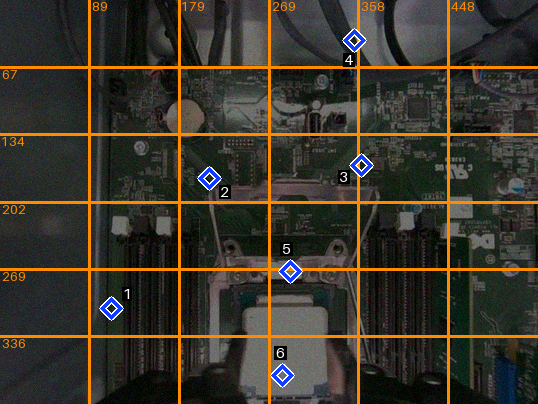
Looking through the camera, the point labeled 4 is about 13.7cm away.
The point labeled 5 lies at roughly 16.7cm from the camera.
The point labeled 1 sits 16.8cm from the camera.
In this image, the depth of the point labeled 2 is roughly 17.4cm.
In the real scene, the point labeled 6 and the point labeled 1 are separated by 9.2cm, point to point.
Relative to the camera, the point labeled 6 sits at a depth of 16.4cm.
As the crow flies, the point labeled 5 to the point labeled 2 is 6.3cm.
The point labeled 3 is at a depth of 17.5cm.
